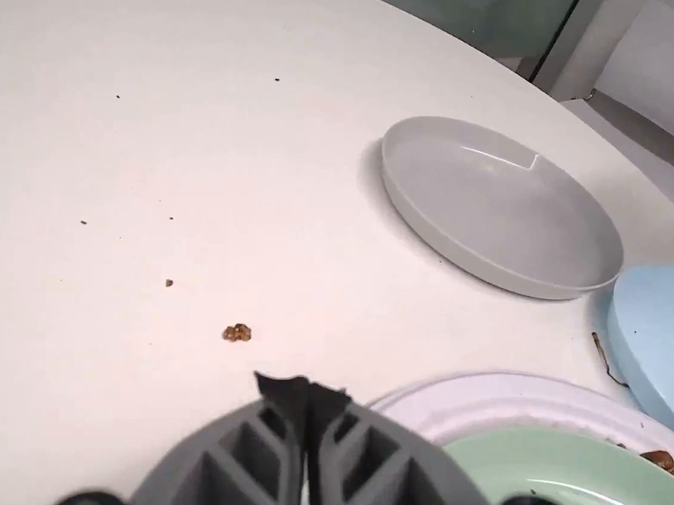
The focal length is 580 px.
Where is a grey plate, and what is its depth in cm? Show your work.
Location: (488, 201)
Edge pixels: (381, 151), (619, 270)
Size in pixels = sqrt((619 - 381)^2 + (270 - 151)^2) = 266 px
Real size: about 18.2 cm
Depth = focal length * real size / size in pixels = 580 * 18.2 / 266 = 39.7 cm
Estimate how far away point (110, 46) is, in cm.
42.3
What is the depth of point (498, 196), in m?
0.440
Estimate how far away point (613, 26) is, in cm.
173.9
